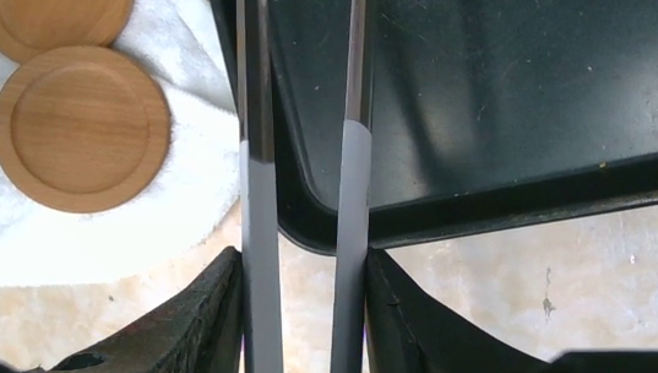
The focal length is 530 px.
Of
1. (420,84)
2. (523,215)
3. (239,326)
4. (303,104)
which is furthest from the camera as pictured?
(303,104)

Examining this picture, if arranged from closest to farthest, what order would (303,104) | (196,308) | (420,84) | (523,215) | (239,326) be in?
(196,308) → (239,326) → (523,215) → (420,84) → (303,104)

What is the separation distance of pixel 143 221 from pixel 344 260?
0.198 meters

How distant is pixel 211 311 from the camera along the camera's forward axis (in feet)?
0.318

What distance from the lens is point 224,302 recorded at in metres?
0.105

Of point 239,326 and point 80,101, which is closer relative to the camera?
point 239,326

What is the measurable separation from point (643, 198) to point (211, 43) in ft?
0.709

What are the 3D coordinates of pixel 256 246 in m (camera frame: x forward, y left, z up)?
(0.128, 0.017, -0.014)

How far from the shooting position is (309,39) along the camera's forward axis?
0.268 m

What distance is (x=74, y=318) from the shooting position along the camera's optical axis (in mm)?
360

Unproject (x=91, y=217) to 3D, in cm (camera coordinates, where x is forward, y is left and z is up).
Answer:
(29.4, 13.3, -1.7)

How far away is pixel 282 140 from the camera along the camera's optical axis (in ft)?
0.897

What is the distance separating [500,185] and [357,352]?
0.475ft

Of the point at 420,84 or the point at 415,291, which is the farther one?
the point at 420,84

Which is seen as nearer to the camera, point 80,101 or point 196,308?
point 196,308

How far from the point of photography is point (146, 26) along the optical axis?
291mm

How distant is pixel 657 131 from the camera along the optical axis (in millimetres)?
219

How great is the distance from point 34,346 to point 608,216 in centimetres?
37.9

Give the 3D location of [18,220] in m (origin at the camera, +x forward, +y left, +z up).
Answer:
(0.291, 0.173, -0.019)

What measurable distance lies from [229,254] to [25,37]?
0.236m

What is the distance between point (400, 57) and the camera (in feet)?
0.829

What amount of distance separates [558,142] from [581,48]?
0.041 metres

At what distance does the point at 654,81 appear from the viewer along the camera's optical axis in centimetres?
21.7
